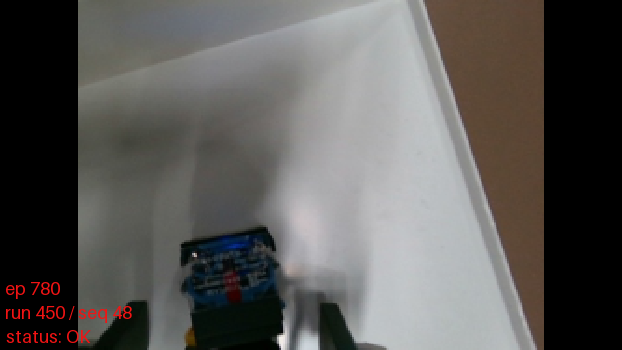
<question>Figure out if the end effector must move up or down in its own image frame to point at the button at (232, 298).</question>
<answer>The gripper should go up.</answer>
